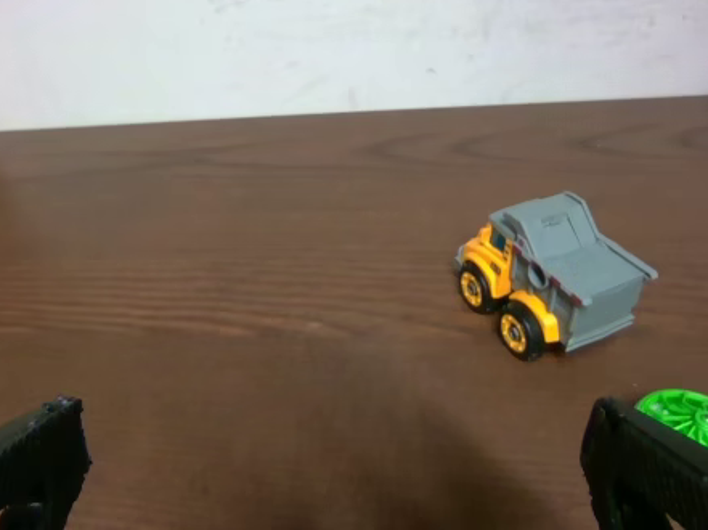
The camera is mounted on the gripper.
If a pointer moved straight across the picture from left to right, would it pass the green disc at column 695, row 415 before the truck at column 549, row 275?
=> no
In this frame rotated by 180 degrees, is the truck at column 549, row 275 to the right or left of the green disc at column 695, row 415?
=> right
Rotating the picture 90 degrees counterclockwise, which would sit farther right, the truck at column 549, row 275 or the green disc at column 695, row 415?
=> the green disc
